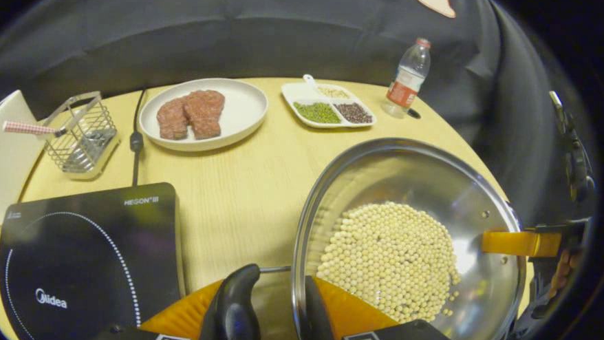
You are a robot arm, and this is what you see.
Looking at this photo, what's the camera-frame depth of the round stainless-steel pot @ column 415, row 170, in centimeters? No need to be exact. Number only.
23
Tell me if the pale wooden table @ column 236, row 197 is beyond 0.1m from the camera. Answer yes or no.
yes
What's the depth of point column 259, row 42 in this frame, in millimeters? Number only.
415
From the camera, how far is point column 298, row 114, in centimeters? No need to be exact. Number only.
37
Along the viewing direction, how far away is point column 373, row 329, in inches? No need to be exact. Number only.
3
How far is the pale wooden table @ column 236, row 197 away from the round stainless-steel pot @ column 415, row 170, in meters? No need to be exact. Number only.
0.22
